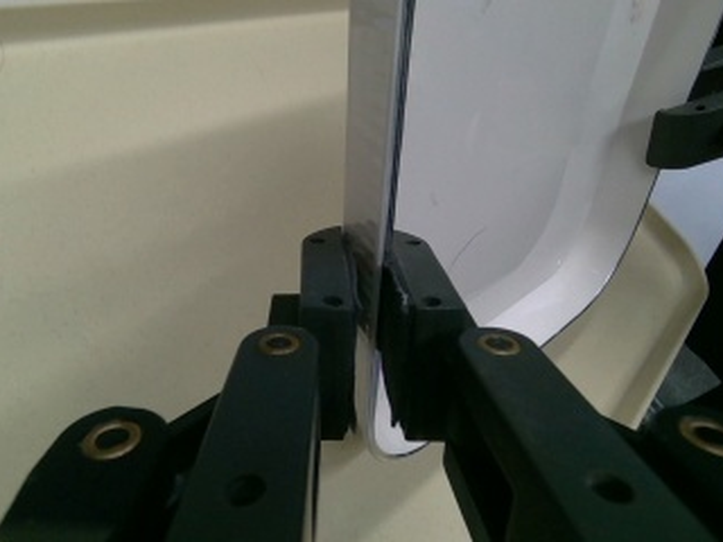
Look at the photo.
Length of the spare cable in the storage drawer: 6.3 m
Q: Estimate how far from the lens the tray at pixel [75, 226] is. Reply in plain English.
A: It's 15.1 cm away.
Q: Give me the range from the camera to the plate at pixel [516, 159]. Reply in plain English.
A: Somewhere near 15.9 cm.
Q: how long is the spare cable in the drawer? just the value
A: 6.3 m
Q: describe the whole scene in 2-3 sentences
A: A black gripper is pinching the edge of a white, shallow tray-like item with a dark rim, which is held upright. A cream-coloured tray-like surface with a raised, rounded edge lies below it. Another black finger-like part touches the white item's far side at the right.
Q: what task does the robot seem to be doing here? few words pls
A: Handling a white tray-like dish
Q: distance the tray at pixel [75, 226] and the plate at pixel [516, 159]
Reply in plain English.
A: Estimated: 14.2 cm.
Q: Which sits closer to the camera, the spot at pixel [498, 421] or the spot at pixel [28, 441], in this frame? Reply in plain English.
A: Closer: the spot at pixel [498, 421]
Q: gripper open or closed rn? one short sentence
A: It's closed on the edge of a white item.
